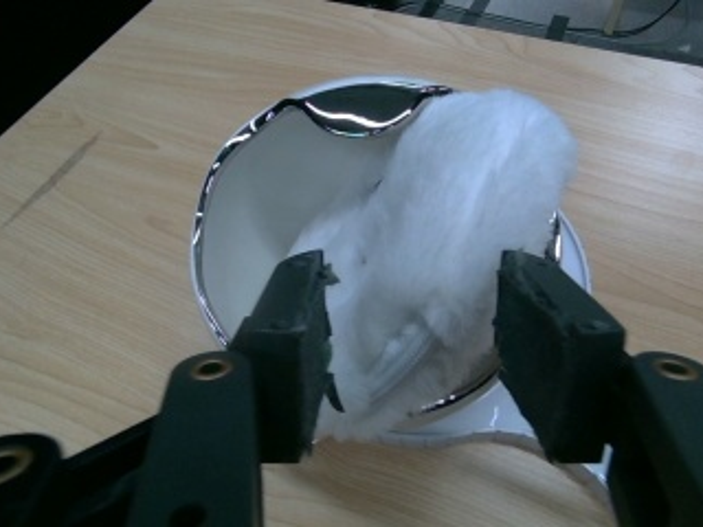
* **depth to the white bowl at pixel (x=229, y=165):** 7.0 inches.
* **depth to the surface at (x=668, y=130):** 11.3 inches.
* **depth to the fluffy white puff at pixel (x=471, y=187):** 4.4 inches.
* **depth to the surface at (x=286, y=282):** 3.6 inches.
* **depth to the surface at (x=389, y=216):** 4.9 inches.
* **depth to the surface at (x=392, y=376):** 4.6 inches.
